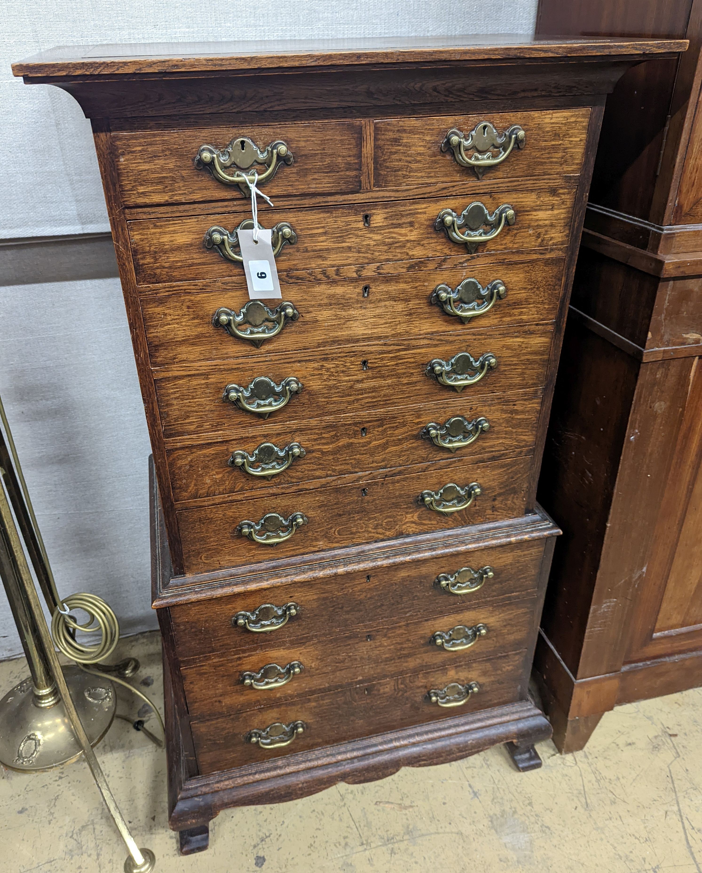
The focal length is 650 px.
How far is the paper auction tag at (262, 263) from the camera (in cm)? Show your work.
Opposite edges: (253, 229), (264, 299)
Real size ≈ 9.8 cm
Size in the image = √((264 − 253)² + (299 − 229)²) = 71 px
Depth = focal length × real size ÷ size in the image = 650 × 9.8 ÷ 71 = 89.7 cm
